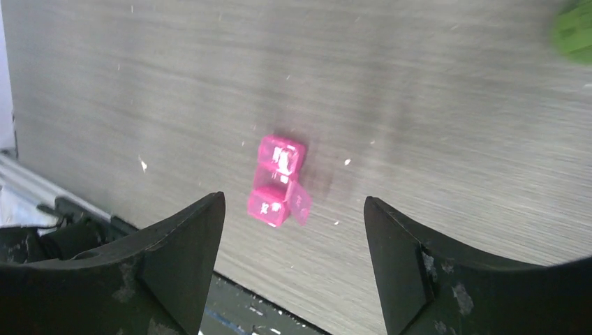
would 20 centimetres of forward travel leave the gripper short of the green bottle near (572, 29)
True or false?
false
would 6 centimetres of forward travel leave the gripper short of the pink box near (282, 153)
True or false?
true
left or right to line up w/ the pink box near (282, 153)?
left
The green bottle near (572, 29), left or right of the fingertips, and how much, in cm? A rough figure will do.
16 to the right
